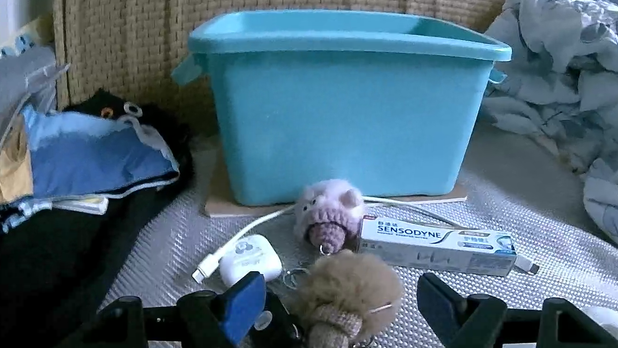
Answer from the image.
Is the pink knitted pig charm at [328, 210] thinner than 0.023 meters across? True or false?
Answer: false
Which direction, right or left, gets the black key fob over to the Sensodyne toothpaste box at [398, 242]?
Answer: right
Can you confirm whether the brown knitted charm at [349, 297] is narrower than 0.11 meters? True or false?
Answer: true
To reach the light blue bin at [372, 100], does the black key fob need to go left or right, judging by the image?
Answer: right
